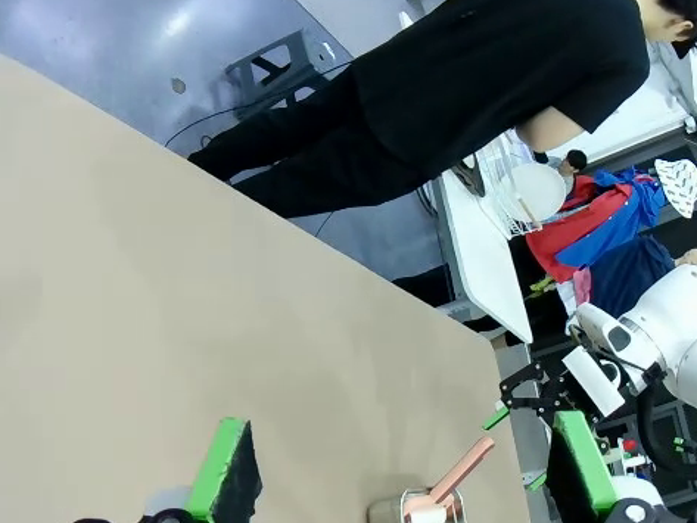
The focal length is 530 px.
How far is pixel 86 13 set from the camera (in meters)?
1.673

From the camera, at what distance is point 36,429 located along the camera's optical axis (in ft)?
1.061

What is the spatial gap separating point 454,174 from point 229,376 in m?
1.188

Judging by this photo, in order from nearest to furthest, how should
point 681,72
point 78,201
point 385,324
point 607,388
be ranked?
point 78,201 < point 607,388 < point 385,324 < point 681,72

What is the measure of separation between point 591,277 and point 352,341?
250.9cm

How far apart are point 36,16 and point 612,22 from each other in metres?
1.710

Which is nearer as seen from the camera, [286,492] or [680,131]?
[286,492]

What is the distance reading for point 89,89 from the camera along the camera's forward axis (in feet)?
5.274

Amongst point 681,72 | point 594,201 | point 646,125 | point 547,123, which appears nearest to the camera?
point 547,123

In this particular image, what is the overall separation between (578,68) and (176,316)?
811 millimetres

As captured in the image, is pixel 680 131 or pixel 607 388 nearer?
pixel 607 388

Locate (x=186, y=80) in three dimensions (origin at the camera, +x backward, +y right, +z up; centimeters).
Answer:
(-207.7, -68.1, 75.1)

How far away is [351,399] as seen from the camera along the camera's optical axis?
2.198ft

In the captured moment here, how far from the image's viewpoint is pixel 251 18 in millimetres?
2735

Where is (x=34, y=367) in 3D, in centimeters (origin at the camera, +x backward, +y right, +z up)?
(-34.1, -23.2, -7.5)

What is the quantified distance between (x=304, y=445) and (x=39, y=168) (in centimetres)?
38.8

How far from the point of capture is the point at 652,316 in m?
0.549

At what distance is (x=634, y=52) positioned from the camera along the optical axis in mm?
854

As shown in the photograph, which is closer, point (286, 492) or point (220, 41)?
point (286, 492)

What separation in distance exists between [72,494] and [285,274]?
1.248 ft

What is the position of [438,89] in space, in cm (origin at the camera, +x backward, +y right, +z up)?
(-97.4, 16.7, 32.9)

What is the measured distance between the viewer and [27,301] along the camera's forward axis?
35.6 cm

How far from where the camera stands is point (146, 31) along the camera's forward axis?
1.941m
